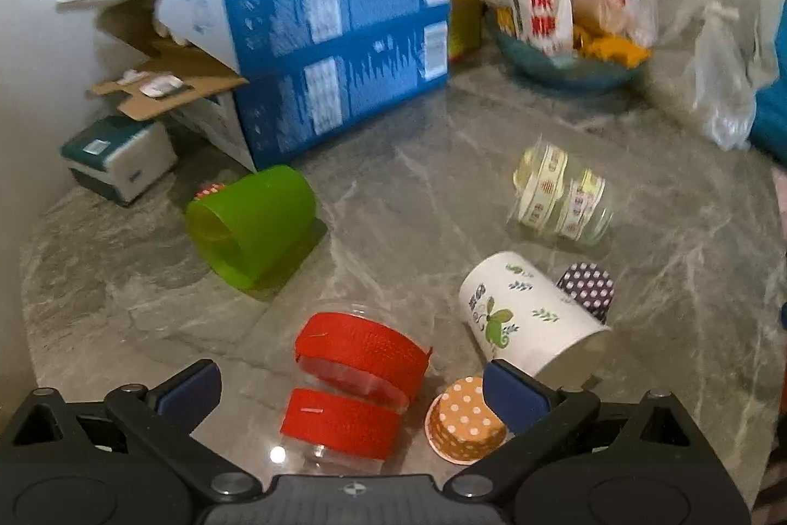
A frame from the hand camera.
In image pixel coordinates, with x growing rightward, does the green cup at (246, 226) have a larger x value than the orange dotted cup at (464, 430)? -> No
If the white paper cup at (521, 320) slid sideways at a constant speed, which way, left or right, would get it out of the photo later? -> Left
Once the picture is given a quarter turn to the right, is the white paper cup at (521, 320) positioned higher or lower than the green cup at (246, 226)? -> Lower
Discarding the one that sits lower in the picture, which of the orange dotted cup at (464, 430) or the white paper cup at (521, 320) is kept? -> The white paper cup
